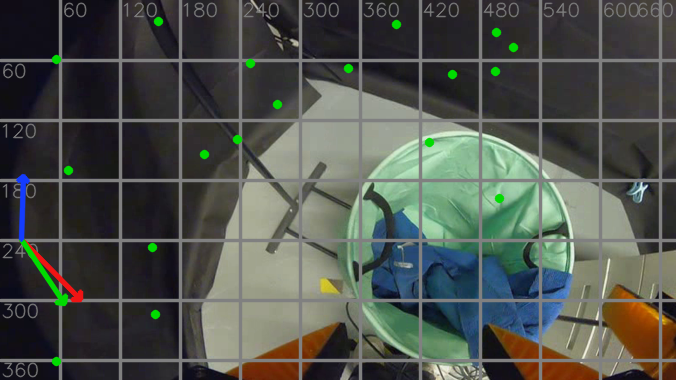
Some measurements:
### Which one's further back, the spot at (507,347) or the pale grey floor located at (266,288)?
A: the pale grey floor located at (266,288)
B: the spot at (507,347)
A

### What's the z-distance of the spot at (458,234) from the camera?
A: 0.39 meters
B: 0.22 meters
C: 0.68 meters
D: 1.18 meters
C

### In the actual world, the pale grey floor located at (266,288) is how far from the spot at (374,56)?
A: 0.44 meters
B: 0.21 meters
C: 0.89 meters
C

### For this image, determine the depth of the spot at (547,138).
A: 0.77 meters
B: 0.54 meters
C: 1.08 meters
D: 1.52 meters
A

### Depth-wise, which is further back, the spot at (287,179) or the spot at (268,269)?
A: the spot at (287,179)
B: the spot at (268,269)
A

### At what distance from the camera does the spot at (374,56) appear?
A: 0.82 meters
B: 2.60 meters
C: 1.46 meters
A

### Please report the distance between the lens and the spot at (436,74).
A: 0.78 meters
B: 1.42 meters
A

